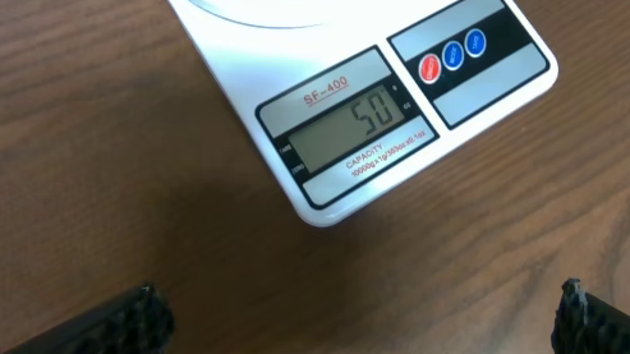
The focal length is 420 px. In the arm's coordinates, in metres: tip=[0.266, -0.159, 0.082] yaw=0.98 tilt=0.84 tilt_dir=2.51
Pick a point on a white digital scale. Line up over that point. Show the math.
White digital scale: pixel (372, 65)
Where the gripper would land: (352, 324)
Error right in the picture ≈ 0.006 m
Error up in the picture ≈ 0.115 m
Picture right, in the arm's axes = (cos(yaw), sin(yaw)) = (cos(0.98), sin(0.98)) = (0.557, 0.830)
Picture up, in the arm's axes = (-sin(yaw), cos(yaw)) = (-0.830, 0.557)
Move = error right × picture right + error up × picture up = 0.006 × (0.557, 0.830) + 0.115 × (-0.830, 0.557) = (-0.092, 0.069) m
New position = tip + move = (0.266, -0.159) + (-0.092, 0.069) = (0.174, -0.090) m
Distance to move = √((-0.092)² + 0.069²) = 0.115 m
Lined up already (within 0.02 m)? 0.115 ≥ 0.02, so no
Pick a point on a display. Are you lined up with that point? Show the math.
Display: pixel (364, 116)
Where the gripper would land: (352, 324)
Error right in the picture ≈ 0.003 m
Error up in the picture ≈ 0.089 m
Picture right, in the arm's axes = (cos(yaw), sin(yaw)) = (cos(0.98), sin(0.98)) = (0.557, 0.830)
Picture up, in the arm's axes = (-sin(yaw), cos(yaw)) = (-0.830, 0.557)
Move = error right × picture right + error up × picture up = 0.003 × (0.557, 0.830) + 0.089 × (-0.830, 0.557) = (-0.072, 0.052) m
New position = tip + move = (0.266, -0.159) + (-0.072, 0.052) = (0.194, -0.107) m
Distance to move = √((-0.072)² + 0.052²) = 0.089 m
Lined up (within 0.02 m)? 0.089 ≥ 0.02, so no
